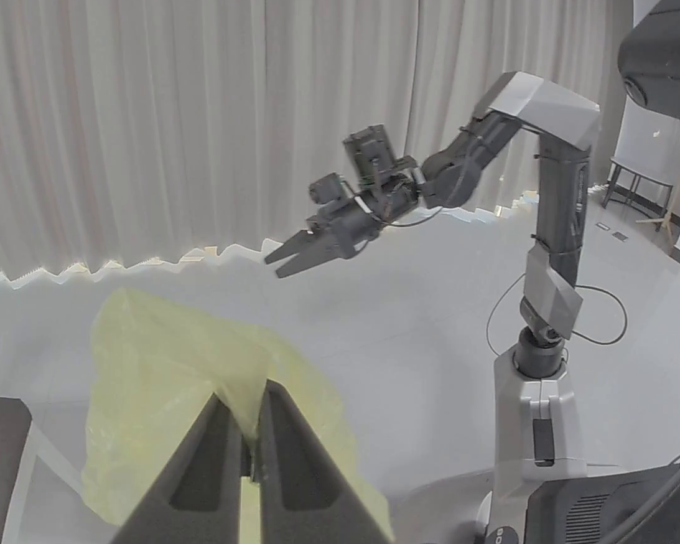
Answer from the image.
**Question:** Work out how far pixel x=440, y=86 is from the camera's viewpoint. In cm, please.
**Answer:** 141.1 cm

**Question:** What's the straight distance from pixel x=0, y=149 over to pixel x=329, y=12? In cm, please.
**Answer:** 145.9 cm

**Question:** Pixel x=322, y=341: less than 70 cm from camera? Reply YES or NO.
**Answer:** NO

